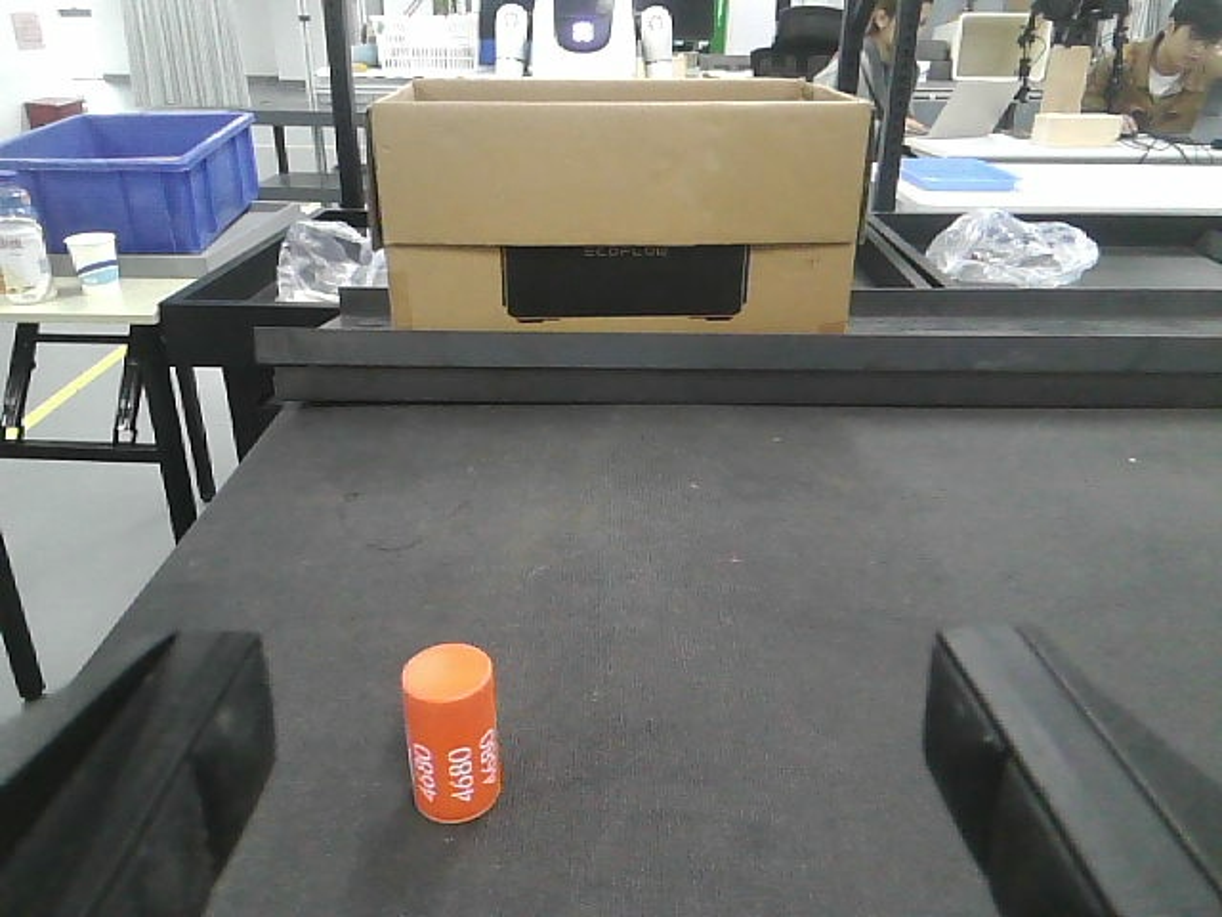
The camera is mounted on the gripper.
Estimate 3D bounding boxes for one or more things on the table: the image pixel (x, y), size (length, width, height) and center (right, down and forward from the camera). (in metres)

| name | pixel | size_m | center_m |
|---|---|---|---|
| orange cylinder | [453, 747] | [0.044, 0.035, 0.078] | [-0.080, 0.143, 0.486] |

